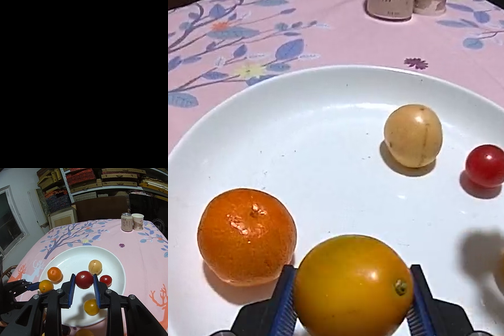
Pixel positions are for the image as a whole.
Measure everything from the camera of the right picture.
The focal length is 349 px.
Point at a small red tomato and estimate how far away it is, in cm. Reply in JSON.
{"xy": [487, 165], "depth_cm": 20.8}
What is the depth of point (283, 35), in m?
0.384
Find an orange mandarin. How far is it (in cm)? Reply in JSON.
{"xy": [246, 236], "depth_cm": 14.5}
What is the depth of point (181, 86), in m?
0.304
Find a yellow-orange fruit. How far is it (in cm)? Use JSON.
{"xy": [352, 291], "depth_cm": 9.7}
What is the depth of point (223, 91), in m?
0.300
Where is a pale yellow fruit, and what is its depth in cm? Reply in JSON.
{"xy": [412, 135], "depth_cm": 21.4}
